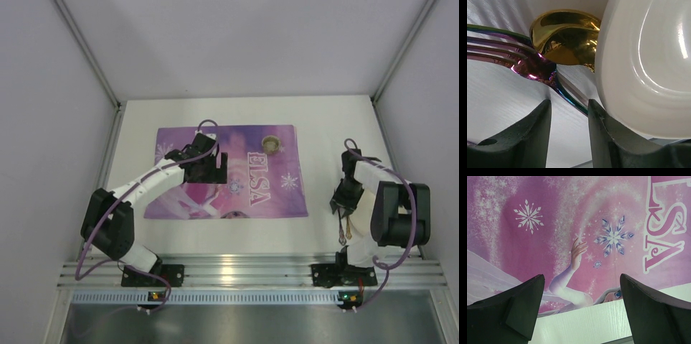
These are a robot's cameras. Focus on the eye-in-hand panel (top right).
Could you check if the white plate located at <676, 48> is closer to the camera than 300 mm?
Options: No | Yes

Yes

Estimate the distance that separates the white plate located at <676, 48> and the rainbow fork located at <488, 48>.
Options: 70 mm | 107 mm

107 mm

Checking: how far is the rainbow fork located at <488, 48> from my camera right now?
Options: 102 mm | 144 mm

102 mm

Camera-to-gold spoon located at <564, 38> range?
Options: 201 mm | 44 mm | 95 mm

95 mm

